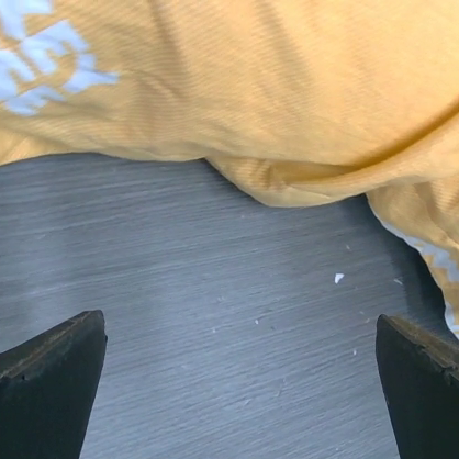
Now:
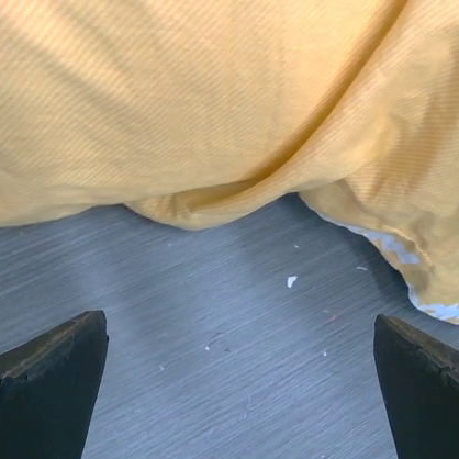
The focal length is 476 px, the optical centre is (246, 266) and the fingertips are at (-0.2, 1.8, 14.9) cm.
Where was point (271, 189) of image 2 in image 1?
[378, 175]
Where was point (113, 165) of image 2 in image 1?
[261, 115]
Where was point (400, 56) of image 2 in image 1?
out of view
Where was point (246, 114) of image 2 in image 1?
[387, 101]
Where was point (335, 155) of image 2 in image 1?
[445, 155]
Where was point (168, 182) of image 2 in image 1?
[292, 147]
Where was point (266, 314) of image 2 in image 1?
[312, 302]
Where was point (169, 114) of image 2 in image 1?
[329, 81]
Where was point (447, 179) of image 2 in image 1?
out of view
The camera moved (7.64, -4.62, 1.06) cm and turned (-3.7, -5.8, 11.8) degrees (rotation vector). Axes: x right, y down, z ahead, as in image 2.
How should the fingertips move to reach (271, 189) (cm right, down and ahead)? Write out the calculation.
Same point in image 1: (378, 175)
Lens distortion: small
Corrected for the turn = (378, 175) rotated by (3.7, 5.8, -11.8) degrees = (408, 108)
Parallax in x = 408 - 271 = 137 px
Pixels from centre = 408 - 246 = 162 px
Depth = (focal length · move right - pixels from centre · move ahead) / parallax = (476 · 7.64 - 162 · 1.06) / 137 = (3636.64 - 171.72) / 137 = 3464.92 / 137 = 25.3 cm
Right of the camera = (x - centre x) · depth / focal length = (271 - 246) · 25.3 / 476 = 1.3 cm
Down from the camera = (y - centre y) · depth / focal length = (189 - 266) · 25.3 / 476 = -4.1 cm
Offset = (right, down, depth) - fingertips = (1.3, -4.1, 25.3) - (-0.2, 1.8, 14.9) = (1.5, -5.9, 10.4) cm
Between the fingers? no
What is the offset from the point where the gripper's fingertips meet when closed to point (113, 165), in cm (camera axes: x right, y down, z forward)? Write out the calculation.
Same point in image 1: (261, 115)
Lens distortion: small
Corrected for the turn = (261, 115) rotated by (3.7, 5.8, -11.8) degrees = (275, 75)
Parallax in x = 275 - 113 = 162 px
Pixels from centre = 275 - 246 = 29 px
Depth = (focal length · move right - pixels from centre · move ahead) / parallax = (476 · 7.64 - 29 · 1.06) / 162 = (3636.64 - 30.74) / 162 = 3605.9 / 162 = 22.3 cm
Right of the camera = (x - centre x) · depth / focal length = (113 - 246) · 22.3 / 476 = -6.2 cm
Down from the camera = (y - centre y) · depth / focal length = (165 - 266) · 22.3 / 476 = -4.7 cm
Offset = (right, down, depth) - fingertips = (-6.2, -4.7, 22.3) - (-0.2, 1.8, 14.9) = (-6.0, -6.5, 7.4) cm
Between the fingers? no
